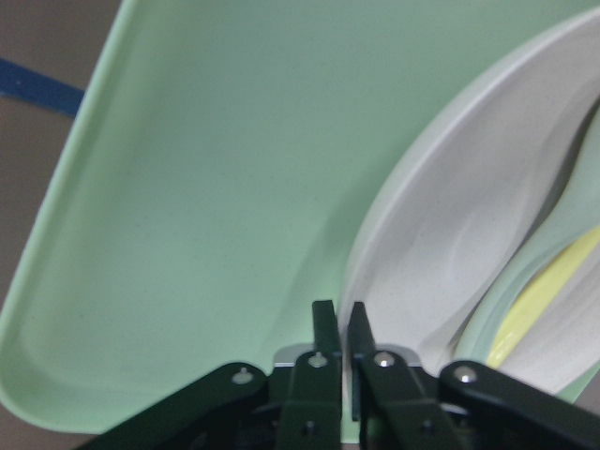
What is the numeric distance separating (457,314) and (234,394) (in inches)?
5.37

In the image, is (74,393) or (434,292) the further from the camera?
(434,292)

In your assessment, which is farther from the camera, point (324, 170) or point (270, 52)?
point (324, 170)

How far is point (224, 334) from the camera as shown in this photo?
185mm

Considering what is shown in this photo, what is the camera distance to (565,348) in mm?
231

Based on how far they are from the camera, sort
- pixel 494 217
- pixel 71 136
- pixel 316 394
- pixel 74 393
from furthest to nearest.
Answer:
pixel 494 217
pixel 74 393
pixel 71 136
pixel 316 394

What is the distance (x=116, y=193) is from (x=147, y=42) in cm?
4.9

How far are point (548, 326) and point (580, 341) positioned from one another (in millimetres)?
23

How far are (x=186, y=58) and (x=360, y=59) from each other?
0.202 feet

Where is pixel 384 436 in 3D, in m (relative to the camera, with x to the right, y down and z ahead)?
(0.016, 0.044, 0.091)

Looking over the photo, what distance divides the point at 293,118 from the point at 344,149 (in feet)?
0.082

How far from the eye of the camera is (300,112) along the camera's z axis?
158 millimetres

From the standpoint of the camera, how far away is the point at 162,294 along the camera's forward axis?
0.166 metres

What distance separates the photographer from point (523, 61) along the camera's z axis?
0.469 ft

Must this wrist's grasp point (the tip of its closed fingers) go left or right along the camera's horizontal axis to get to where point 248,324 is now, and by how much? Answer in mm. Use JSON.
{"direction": "left", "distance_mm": 37}

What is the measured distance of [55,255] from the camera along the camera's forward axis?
5.70 inches

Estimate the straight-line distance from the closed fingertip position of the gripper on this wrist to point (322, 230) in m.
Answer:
0.043

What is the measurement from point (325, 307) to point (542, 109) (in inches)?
4.31

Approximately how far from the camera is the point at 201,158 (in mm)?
151

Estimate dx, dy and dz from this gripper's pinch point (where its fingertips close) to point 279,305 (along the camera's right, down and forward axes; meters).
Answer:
(-0.024, -0.003, 0.031)

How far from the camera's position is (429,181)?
0.511 feet

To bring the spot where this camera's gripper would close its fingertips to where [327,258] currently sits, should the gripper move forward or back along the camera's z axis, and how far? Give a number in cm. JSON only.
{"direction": "forward", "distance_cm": 3.0}

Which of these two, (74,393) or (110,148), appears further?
(74,393)

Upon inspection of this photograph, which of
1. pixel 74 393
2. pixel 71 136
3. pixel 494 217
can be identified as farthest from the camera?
pixel 494 217

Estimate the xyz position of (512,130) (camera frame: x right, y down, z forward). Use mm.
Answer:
(77, -35, 164)

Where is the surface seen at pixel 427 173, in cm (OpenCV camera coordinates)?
(4.2, -1.7, 15.2)

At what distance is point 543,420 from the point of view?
8.9 cm
